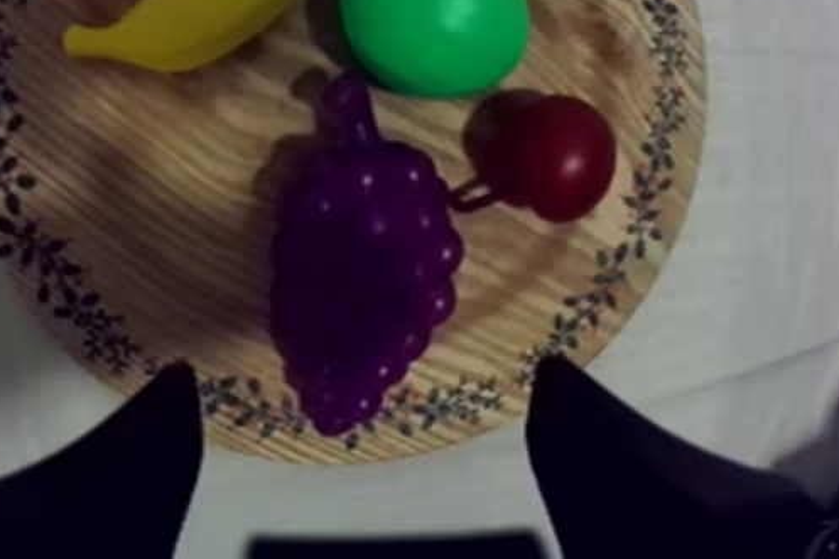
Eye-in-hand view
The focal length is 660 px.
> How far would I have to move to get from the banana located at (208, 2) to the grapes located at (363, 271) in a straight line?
10.7 cm.
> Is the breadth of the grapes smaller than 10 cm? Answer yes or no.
Yes.
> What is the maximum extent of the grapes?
12.9 cm.
